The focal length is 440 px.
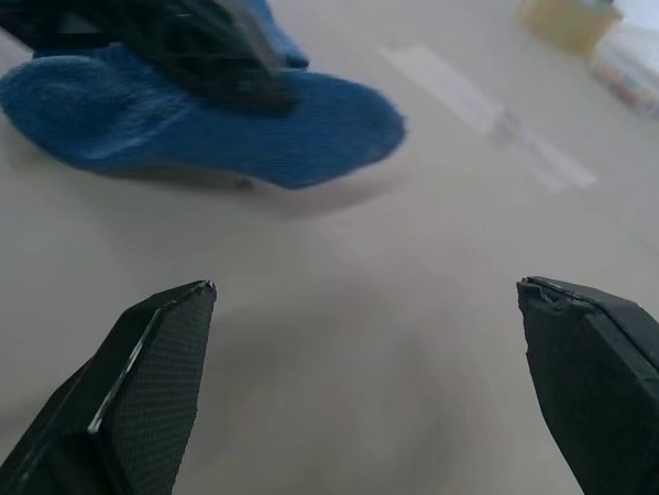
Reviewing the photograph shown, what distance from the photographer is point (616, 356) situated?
6.3cm

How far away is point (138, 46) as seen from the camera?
5.20 inches

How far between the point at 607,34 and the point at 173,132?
49.6 centimetres

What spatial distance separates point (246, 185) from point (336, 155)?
48mm

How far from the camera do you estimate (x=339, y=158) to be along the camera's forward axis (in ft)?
0.552

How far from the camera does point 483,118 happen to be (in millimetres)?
313

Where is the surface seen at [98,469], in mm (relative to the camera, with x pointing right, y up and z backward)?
(-31, -30, -57)

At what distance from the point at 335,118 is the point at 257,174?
0.124ft

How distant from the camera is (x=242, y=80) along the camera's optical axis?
13.7 centimetres

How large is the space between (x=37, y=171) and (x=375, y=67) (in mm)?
229

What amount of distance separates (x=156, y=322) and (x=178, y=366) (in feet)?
0.038

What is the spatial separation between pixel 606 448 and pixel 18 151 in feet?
0.677

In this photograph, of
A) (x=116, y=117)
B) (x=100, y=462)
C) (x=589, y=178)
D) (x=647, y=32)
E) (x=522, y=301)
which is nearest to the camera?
(x=100, y=462)

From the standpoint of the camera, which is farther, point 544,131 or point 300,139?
point 544,131

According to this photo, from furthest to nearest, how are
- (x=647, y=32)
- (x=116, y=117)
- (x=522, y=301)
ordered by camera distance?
(x=647, y=32) > (x=116, y=117) > (x=522, y=301)

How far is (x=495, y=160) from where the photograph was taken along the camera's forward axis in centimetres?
28.3

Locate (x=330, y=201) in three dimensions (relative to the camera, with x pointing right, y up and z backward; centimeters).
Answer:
(0.0, 2.1, -20.3)

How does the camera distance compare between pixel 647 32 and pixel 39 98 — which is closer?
pixel 39 98

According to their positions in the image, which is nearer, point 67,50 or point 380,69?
point 67,50

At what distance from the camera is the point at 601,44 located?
450mm

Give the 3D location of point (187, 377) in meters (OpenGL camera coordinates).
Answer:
(-0.027, -0.025, -0.082)

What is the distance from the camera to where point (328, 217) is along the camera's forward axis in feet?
0.642

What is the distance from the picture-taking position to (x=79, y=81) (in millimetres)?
155
